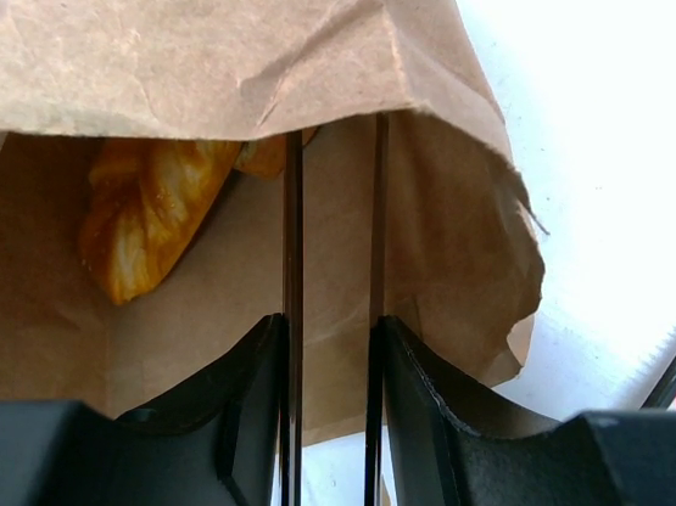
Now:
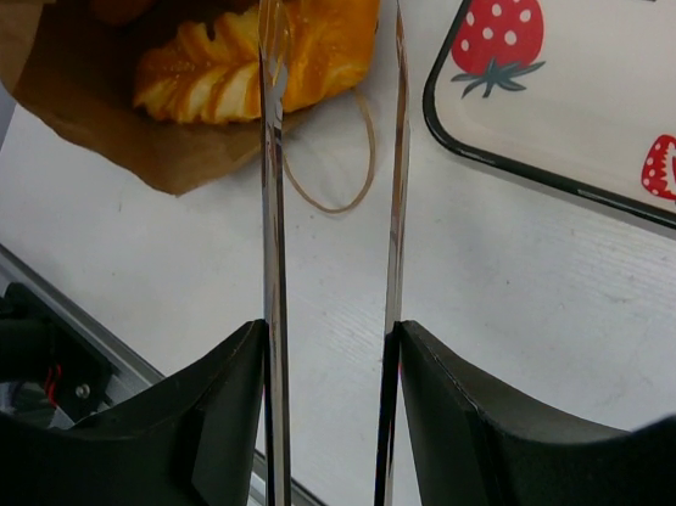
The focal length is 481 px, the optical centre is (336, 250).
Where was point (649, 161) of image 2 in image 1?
out of view
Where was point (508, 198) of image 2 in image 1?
out of view
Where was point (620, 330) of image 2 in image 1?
out of view
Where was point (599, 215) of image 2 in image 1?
out of view
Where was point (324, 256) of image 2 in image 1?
out of view
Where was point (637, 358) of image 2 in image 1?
out of view
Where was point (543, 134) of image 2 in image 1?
out of view
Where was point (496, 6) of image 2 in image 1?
out of view
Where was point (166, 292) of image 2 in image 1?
out of view
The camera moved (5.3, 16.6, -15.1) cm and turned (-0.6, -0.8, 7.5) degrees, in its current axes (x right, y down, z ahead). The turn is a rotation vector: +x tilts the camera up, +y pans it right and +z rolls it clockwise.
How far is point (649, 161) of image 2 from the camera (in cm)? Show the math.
Same point in image 1: out of view, so can't triangulate
Depth by eye: about 27.2 cm
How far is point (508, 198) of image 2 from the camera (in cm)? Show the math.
Same point in image 1: out of view, so can't triangulate
Depth by eye: about 31.0 cm
